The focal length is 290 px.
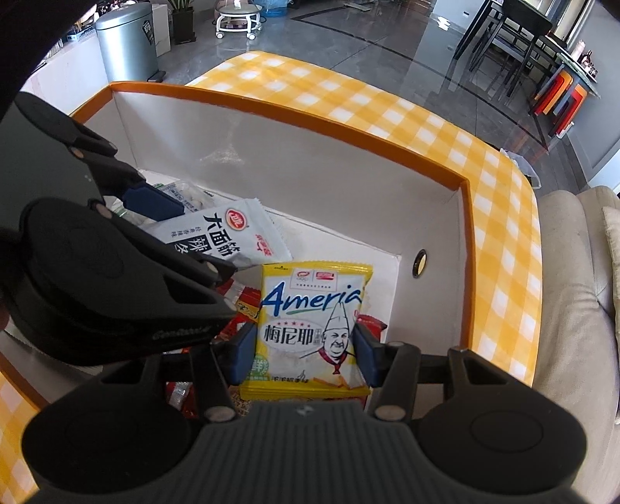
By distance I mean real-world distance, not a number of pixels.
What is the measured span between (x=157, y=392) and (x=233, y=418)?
0.083ft

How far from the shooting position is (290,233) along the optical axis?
256 millimetres

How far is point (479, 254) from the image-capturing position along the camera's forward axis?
28.6 centimetres

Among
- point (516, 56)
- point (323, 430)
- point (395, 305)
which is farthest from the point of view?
point (516, 56)

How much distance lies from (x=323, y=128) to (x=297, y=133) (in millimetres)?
19

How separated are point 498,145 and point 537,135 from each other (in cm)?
78.7

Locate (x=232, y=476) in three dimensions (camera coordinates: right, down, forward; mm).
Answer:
(-13, 36, 38)

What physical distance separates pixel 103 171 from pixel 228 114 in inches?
3.91

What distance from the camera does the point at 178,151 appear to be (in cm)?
22.4

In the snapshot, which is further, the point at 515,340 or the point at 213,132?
the point at 515,340

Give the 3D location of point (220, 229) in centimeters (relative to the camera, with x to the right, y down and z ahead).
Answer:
(-5.6, -2.1, 18.2)

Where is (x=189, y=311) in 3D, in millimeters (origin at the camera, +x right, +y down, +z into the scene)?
(-36, 15, 83)

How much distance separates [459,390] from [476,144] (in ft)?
1.508

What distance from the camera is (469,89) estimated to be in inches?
59.57

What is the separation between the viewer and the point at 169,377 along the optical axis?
0.081 metres

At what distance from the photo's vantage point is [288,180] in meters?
0.221

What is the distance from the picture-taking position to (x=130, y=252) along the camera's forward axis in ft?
0.255

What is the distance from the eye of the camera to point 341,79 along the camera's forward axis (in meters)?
0.403

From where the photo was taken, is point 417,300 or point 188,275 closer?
point 188,275

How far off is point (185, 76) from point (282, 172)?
4.022 ft

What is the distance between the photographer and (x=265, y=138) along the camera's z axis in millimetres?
190

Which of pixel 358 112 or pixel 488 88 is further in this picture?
pixel 488 88

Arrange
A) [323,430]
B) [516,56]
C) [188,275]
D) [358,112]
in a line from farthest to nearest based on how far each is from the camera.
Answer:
[516,56]
[358,112]
[188,275]
[323,430]
